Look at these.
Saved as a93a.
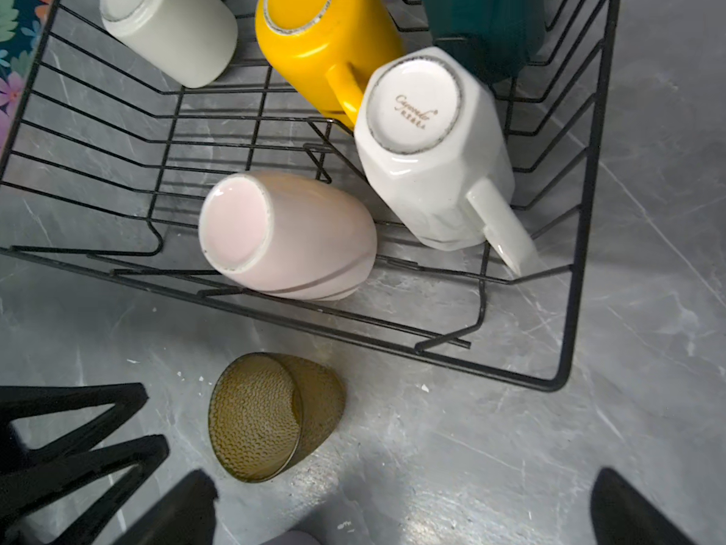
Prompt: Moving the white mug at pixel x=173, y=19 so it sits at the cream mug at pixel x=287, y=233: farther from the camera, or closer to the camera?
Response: closer

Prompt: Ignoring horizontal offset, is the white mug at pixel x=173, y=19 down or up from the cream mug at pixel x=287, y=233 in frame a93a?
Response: up

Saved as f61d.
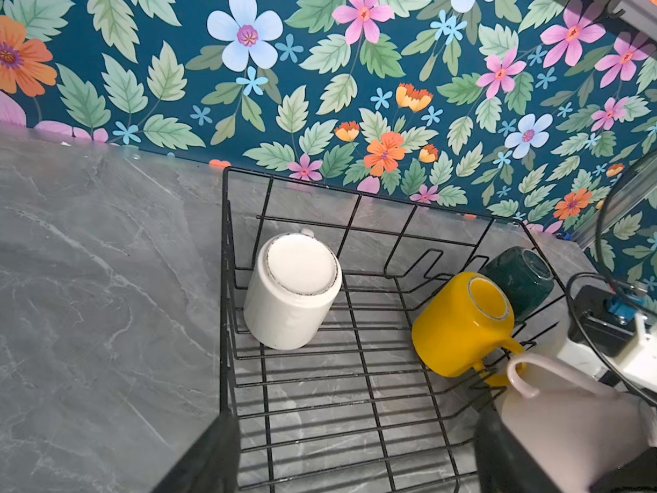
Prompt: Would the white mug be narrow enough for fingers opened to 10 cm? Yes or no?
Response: yes

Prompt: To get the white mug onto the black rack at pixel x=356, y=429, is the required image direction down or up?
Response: down

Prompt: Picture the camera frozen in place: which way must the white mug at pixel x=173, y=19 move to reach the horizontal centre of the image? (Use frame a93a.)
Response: right

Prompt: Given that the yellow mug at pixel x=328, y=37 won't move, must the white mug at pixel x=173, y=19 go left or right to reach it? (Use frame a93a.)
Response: right

